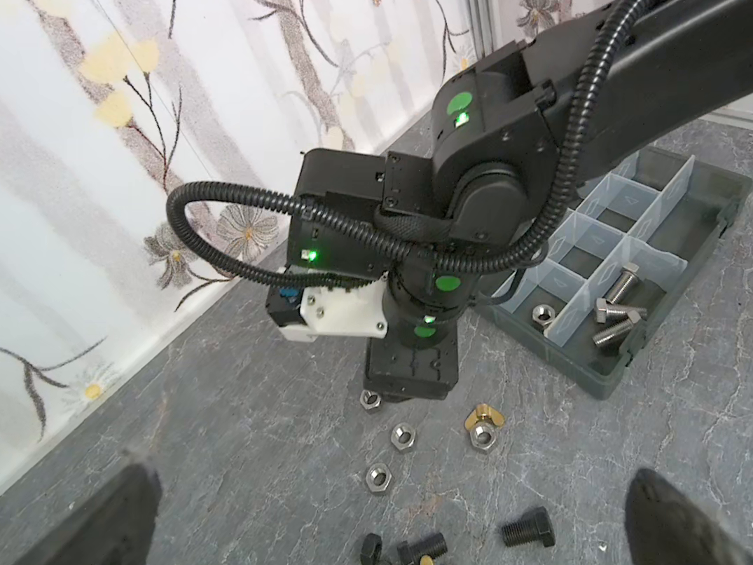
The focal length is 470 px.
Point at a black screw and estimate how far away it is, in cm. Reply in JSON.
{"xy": [531, 529], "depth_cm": 38.4}
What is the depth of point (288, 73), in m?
0.684
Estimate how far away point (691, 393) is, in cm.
42.8
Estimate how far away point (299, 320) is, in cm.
32.3
